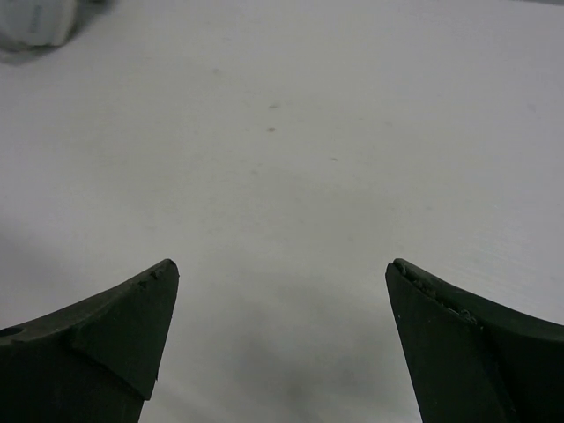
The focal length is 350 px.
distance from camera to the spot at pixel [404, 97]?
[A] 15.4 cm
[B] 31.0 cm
B
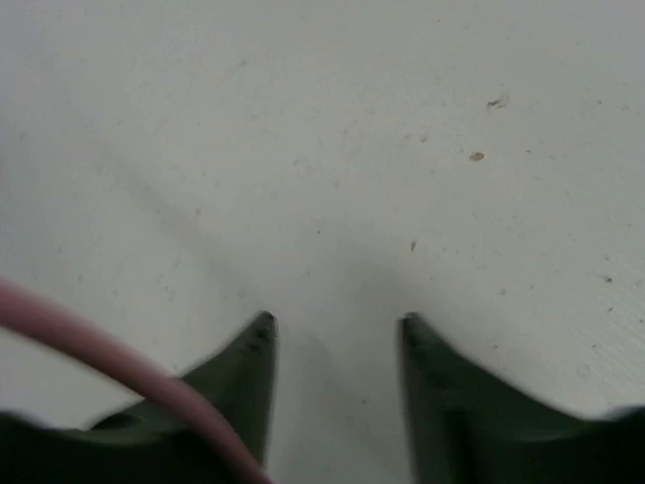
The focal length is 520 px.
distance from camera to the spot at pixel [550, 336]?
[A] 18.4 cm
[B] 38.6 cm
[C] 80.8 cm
A
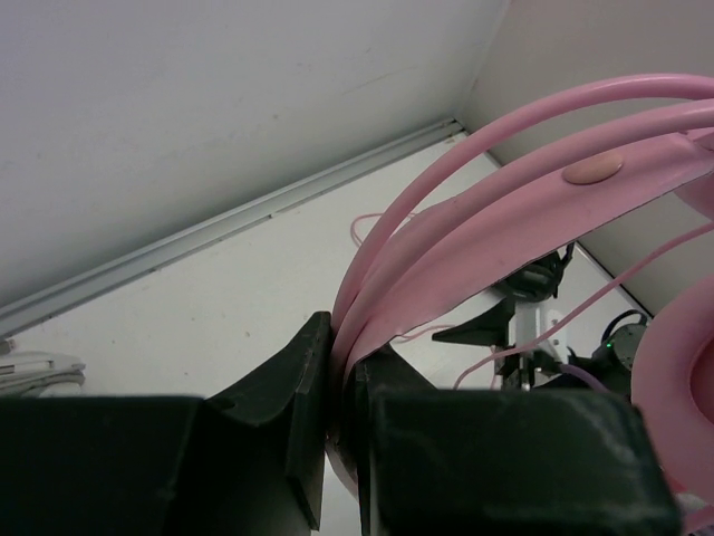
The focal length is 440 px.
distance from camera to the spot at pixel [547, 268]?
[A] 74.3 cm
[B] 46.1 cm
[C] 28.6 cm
A
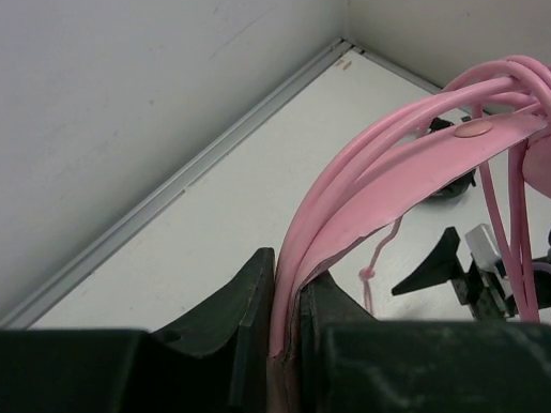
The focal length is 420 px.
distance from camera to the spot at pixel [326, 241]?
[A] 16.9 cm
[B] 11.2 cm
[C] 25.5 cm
B
